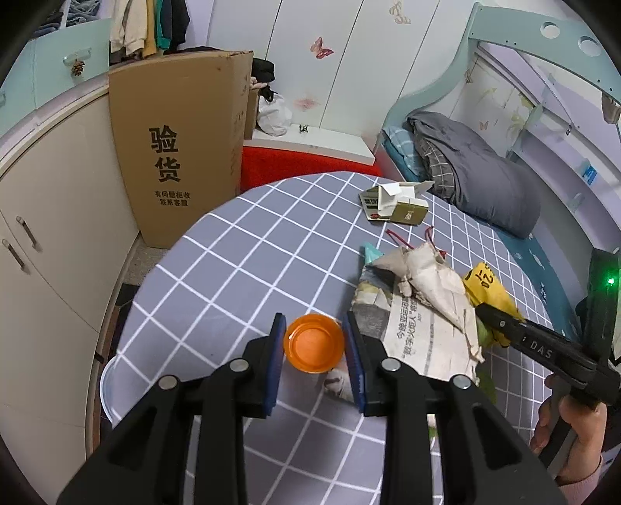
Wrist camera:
Query: The grey quilt at (485,175) or the tall cardboard box at (174,147): which one is farther away from the camera? Use a full sentence.
Result: In this photo, of the grey quilt at (485,175) and the tall cardboard box at (174,147), the more distant one is the grey quilt.
Query: Along the viewing direction, how far away is the grey checked tablecloth at (232,263) in millimeters? Use a full sentence.
Result: By my estimate, the grey checked tablecloth at (232,263) is 192 mm from the camera.
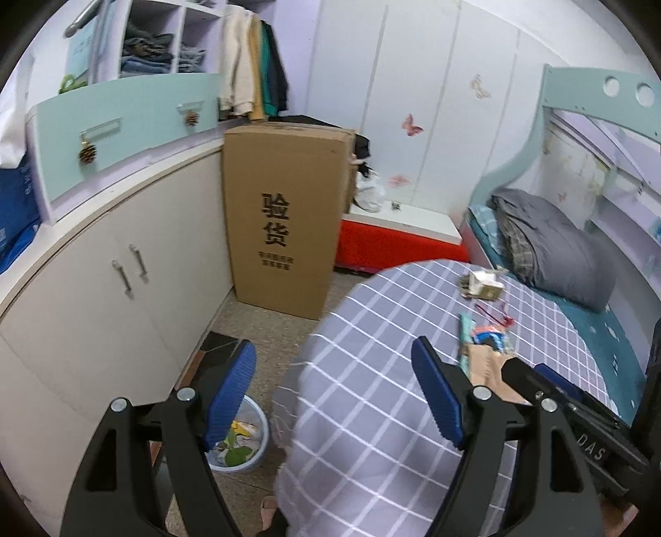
Query: The surface at (319,442) or the tall cardboard box at (284,215): which one is farther away from the camera? Use a full sentence.
Result: In this photo, of the surface at (319,442) and the tall cardboard box at (284,215), the more distant one is the tall cardboard box at (284,215).
Query: Along the viewing direction, how far away is the surface at (248,290) in millimeters? Use a full sentence.
Result: By my estimate, the surface at (248,290) is 1171 mm from the camera.
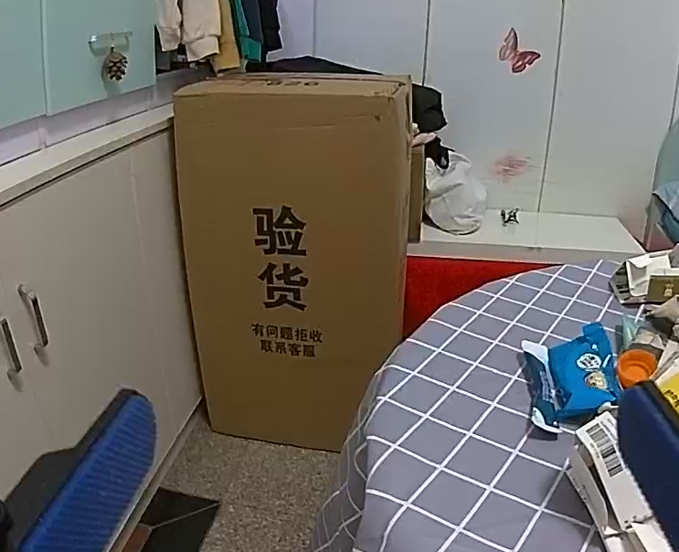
Query: The tall cardboard box at (298,262) or the surface at (481,246): which one is farther away from the camera? Use a full sentence.
Result: In this photo, of the tall cardboard box at (298,262) and the surface at (481,246), the more distant one is the surface at (481,246).
Query: Along the viewing direction, how far away is the surface at (451,60) in millimeters? Use a full sentence.
Result: By my estimate, the surface at (451,60) is 1546 mm from the camera.
